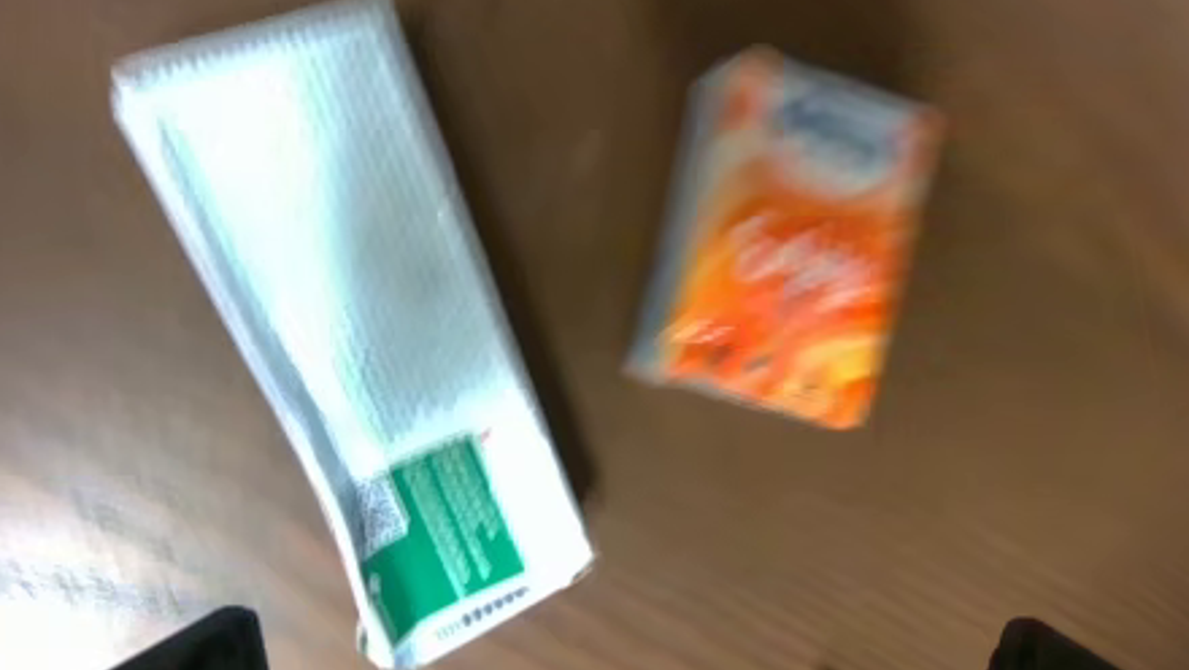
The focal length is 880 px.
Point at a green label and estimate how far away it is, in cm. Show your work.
Pixel: (439, 555)
Edge pixels: (360, 569), (497, 511)
Span in the image = sqrt((497 - 360)**2 + (569 - 511)**2) = 149 px
Actual span ~ 2.9 cm
Distance from the camera = focal length * actual span / span in the image = 880 * 2.9 / 149 = 17.1 cm
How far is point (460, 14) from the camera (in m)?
0.19
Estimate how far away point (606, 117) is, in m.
0.20
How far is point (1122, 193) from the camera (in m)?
0.24
